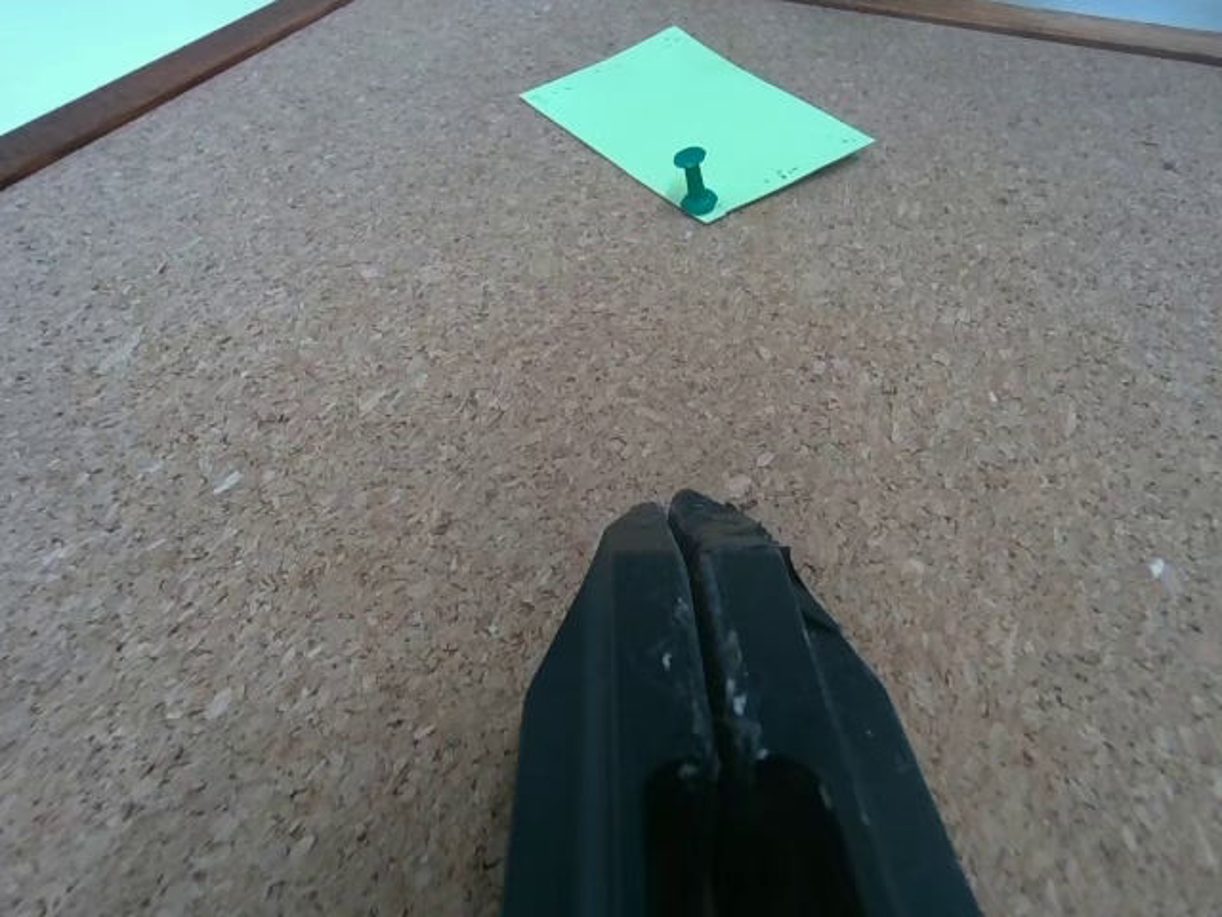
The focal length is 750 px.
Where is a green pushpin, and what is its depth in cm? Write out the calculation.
Location: (694, 180)
Endpoints: (691, 147), (700, 215)
Size in the image = √((700 − 691)² + (215 − 147)²) = 69 px
Actual size ≈ 1.5 cm
Depth = focal length × actual size ÷ size in the image = 750 × 1.5 ÷ 69 = 16.3 cm
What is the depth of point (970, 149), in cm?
17.6
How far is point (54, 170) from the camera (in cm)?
17.4
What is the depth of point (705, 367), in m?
0.129
